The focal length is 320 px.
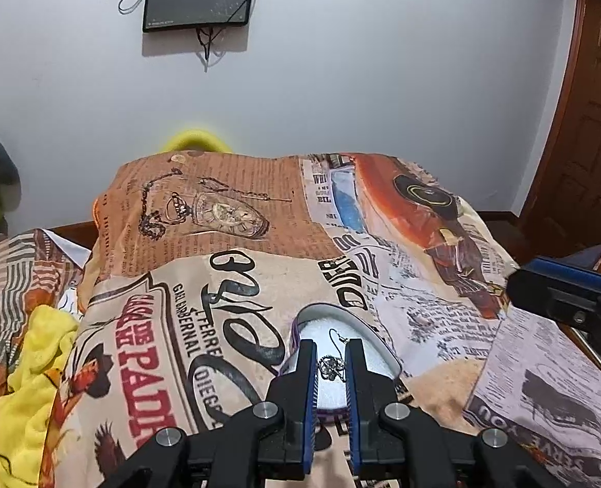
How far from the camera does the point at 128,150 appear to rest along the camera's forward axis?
3.778ft

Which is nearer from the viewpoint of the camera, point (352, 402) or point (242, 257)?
point (352, 402)

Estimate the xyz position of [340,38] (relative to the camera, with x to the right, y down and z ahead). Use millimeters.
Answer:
(143, -867, 1117)

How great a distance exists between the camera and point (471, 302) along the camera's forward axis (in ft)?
1.185

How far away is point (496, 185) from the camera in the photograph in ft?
5.873

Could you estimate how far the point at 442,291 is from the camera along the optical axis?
41.2 cm

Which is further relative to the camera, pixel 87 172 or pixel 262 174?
pixel 87 172

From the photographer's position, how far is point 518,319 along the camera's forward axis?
1.138 ft

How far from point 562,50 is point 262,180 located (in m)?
2.162

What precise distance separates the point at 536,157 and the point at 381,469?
2.313 metres

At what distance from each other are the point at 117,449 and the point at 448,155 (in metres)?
1.815

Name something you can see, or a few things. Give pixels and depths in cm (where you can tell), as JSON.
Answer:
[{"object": "printed blanket", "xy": [229, 226]}, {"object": "small silver earring", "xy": [332, 364]}, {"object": "bed", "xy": [441, 329], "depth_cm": 29.3}]

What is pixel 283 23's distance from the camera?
103.5cm

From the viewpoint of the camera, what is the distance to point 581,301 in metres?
0.082

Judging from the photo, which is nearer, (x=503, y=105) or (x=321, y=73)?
(x=321, y=73)

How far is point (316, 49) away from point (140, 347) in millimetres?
1269

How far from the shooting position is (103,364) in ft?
0.722

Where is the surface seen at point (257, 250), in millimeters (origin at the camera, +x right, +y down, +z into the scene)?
(-59, 8, 429)
